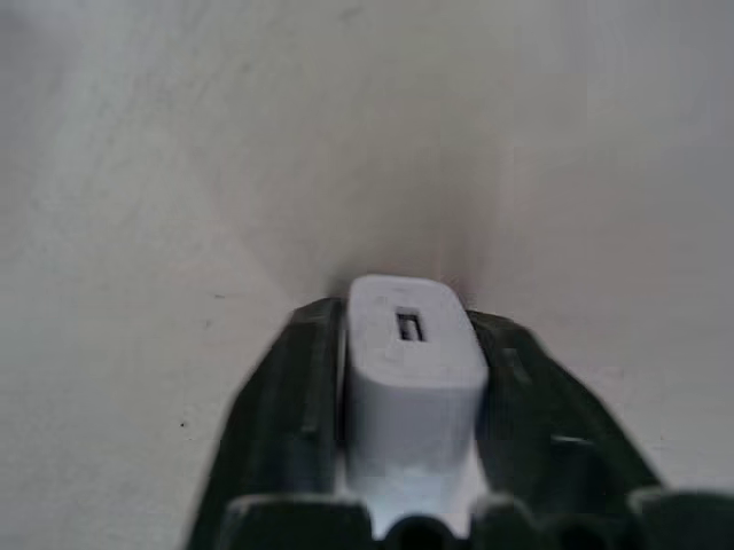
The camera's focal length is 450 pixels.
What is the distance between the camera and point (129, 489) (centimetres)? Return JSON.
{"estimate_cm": 14}
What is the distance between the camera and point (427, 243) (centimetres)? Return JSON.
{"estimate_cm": 10}
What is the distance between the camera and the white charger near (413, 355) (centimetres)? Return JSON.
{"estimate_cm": 8}
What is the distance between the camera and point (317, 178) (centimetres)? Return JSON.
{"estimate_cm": 9}
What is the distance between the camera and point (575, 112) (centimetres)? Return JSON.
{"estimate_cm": 8}
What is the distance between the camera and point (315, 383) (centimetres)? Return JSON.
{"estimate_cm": 7}
